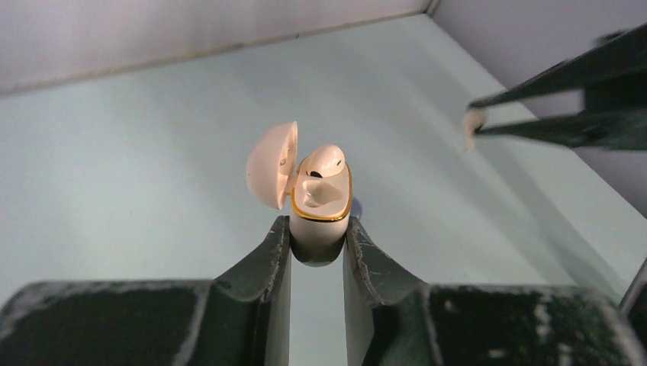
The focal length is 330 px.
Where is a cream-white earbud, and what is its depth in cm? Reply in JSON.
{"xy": [326, 162], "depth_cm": 12.9}
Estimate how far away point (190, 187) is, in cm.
42.3
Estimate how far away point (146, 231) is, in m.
0.38
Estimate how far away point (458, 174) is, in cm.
57.0
